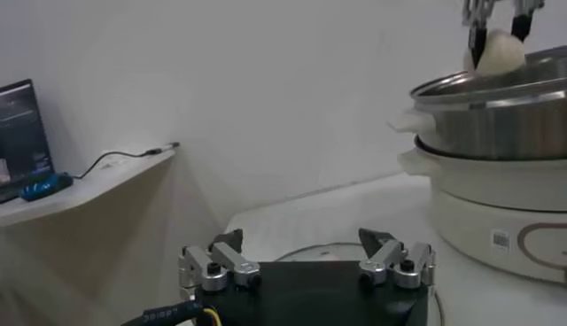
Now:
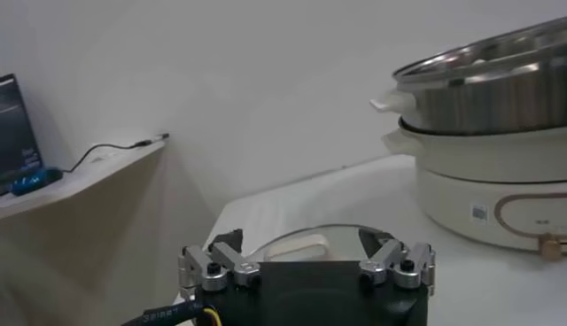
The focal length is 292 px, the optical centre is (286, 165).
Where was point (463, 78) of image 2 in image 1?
[485, 102]
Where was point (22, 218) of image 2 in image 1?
[30, 222]
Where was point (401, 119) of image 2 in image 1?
[418, 138]
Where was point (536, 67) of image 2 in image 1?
[563, 95]
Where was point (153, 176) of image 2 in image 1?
[162, 185]
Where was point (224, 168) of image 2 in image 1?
[233, 179]
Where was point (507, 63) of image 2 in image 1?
[532, 89]
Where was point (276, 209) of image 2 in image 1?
[285, 223]
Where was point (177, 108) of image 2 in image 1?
[189, 118]
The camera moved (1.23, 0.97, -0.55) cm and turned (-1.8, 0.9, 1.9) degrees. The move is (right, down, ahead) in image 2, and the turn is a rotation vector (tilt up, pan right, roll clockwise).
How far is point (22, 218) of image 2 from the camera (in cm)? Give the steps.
Same point in image 1: (30, 222)
Lens distortion: small
Corrected for the turn = (30, 222) rotated by (1.8, -0.9, -1.9) degrees = (25, 222)
Disparity in y = 222 − 218 = 4 px, too small to triangulate
Depth ≈ 85.0 cm
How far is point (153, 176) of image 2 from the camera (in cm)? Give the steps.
Same point in image 1: (162, 185)
Lens distortion: small
Corrected for the turn = (162, 185) rotated by (1.8, -0.9, -1.9) degrees = (157, 180)
Disparity in x = 157 − 153 = 4 px, too small to triangulate
Depth ≈ 78.6 cm
